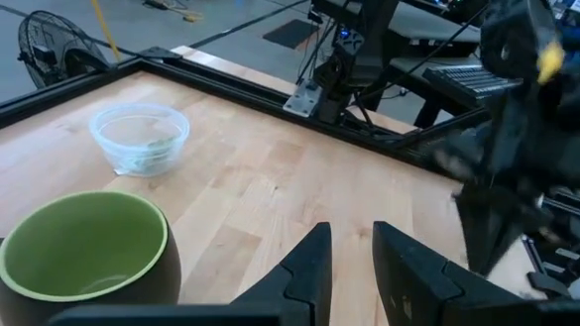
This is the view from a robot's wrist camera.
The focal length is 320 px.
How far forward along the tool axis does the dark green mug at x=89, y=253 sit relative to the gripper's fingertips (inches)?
roughly 3.9 inches
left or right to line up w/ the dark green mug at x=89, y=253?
left
